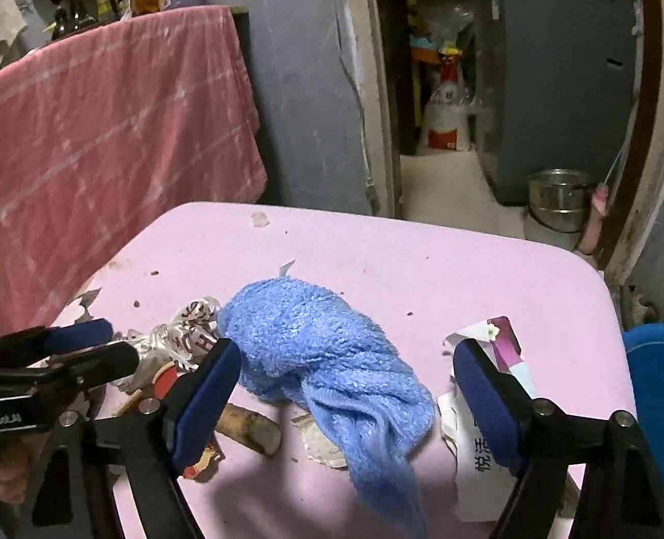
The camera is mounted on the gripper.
Between the surface at (153, 152) and the surface at (183, 411), which is further from where the shot was taken?
=> The surface at (153, 152).
Find the distance between the surface at (456, 19) and the camera. (Unit: mm) Spell it out.
=> One thousand one hundred fifty-six millimetres.
Range to the surface at (359, 491)? (Unit: mm) Spell it out.
=> Eighty-nine millimetres.
How far away does the surface at (236, 124) sit from the point where this was shot? (Unit: mm) Spell it out.
=> Five hundred seventeen millimetres.
What's the length of the vector from the surface at (456, 19) to the surface at (236, 124)? (Unit: mm) Spell it out.
=> One thousand four hundred sixty-three millimetres.
